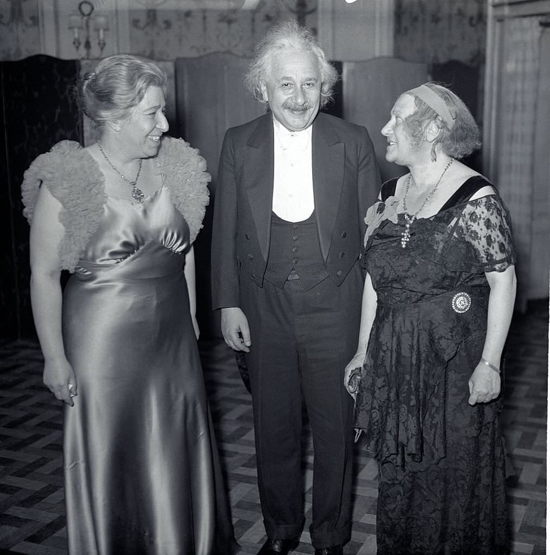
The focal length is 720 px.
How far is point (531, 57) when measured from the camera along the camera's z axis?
607 cm

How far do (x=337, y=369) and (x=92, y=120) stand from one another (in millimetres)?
1115

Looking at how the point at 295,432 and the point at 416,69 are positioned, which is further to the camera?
the point at 416,69

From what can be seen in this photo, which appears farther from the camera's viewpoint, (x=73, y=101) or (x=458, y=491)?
(x=73, y=101)

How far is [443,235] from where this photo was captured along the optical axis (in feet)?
6.60

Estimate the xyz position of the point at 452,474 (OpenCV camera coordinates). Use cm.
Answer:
(53, 59, 215)

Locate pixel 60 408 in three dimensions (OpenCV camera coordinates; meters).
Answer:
(-1.26, 0.77, 4.20)

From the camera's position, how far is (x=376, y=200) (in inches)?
92.1

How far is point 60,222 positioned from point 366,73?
153 inches

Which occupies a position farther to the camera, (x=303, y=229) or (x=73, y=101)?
(x=73, y=101)

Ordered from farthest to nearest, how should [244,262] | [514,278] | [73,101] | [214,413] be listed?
[73,101], [214,413], [244,262], [514,278]

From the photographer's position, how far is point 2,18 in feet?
16.8

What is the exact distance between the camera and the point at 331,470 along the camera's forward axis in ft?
8.07

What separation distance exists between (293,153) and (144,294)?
2.22 feet

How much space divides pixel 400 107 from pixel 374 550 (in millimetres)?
1616

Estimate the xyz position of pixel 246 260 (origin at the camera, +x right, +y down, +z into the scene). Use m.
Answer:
(-0.09, -0.05, 2.37)

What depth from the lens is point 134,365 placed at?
222cm

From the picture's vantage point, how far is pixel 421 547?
223cm

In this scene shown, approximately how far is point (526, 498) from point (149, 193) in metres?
2.08

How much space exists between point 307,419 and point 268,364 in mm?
1835

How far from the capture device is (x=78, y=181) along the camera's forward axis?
203 centimetres

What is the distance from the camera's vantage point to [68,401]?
7.04 feet

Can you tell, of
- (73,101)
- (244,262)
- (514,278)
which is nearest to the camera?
(514,278)
